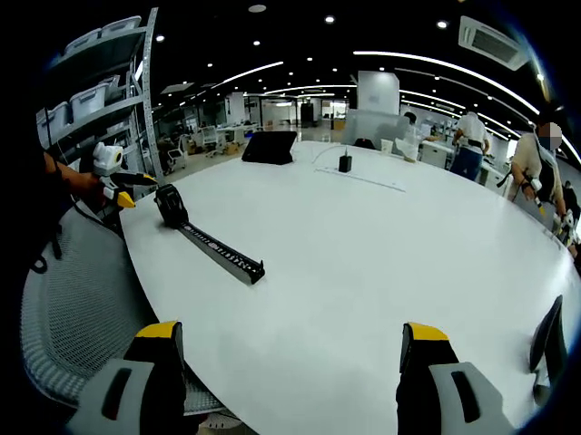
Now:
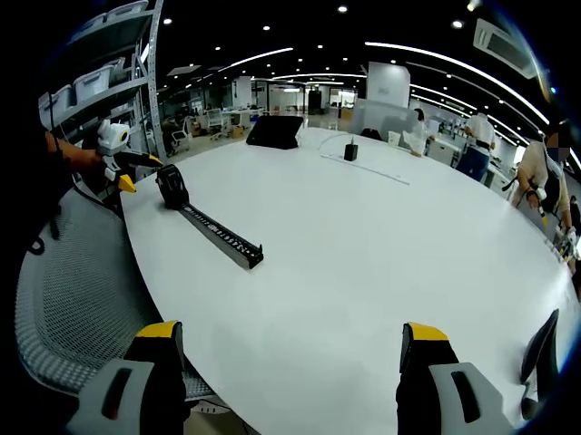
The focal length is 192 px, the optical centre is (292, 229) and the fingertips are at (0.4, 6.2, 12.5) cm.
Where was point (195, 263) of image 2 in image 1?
[197, 280]
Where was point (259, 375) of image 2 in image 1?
[264, 384]
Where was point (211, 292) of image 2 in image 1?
[214, 307]
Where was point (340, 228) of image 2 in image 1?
[339, 240]
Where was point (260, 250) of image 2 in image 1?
[262, 266]
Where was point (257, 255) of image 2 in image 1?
[258, 271]
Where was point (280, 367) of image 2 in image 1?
[284, 375]
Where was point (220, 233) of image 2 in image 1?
[220, 250]
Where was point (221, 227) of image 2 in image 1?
[222, 244]
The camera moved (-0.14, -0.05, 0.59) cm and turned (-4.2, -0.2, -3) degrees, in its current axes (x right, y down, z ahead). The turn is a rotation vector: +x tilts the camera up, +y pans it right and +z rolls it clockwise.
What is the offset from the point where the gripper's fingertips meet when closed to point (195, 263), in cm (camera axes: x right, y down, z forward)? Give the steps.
In image 1: (197, 280)
Lens distortion: too large to triangulate
Depth by eye ≈ 23.4 cm
Right of the camera ≈ -13.1 cm
Down from the camera ≈ 4.5 cm
Offset = (right, down, depth) − fingertips = (-13.1, 4.5, 23.4) − (0.4, 6.2, 12.5) = (-13.5, -1.7, 10.9) cm
Between the fingers? no
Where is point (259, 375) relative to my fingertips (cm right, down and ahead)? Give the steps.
In image 1: (264, 384)
Lens distortion: too large to triangulate
Depth by eye ≈ 13.3 cm
Right of the camera ≈ -3.0 cm
Down from the camera ≈ 13.0 cm
Offset = (right, down, depth) − fingertips = (-3.0, 13.0, 13.3) − (0.4, 6.2, 12.5) = (-3.4, 6.8, 0.8) cm
Between the fingers? no
